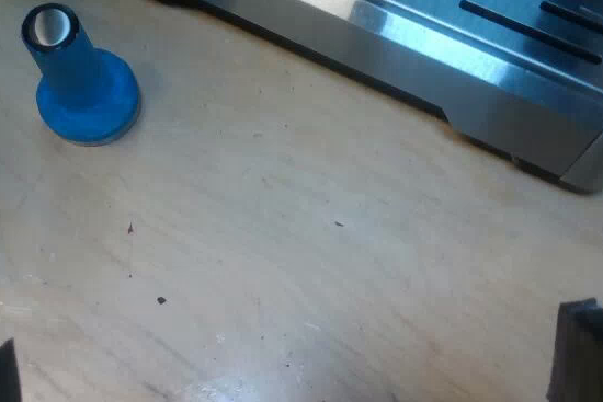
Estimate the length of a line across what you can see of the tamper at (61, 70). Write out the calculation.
Real span: about 7.2 cm
Opposite edges: (21, 30), (125, 132)
Span in the image = sqrt((125 - 21)^2 + (132 - 30)^2) = 146 px
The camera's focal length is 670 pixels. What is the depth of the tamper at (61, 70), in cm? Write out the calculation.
Depth = focal length * real span / span in the image = 670 * 7.2 / 146 = 33.0 cm
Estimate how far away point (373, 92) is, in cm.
35.3
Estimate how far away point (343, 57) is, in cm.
32.6
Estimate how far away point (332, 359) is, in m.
0.311
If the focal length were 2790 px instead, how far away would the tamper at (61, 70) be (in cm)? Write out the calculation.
Depth = focal length * real span / span in the image = 2790 * 7.2 / 146 = 137.6 cm
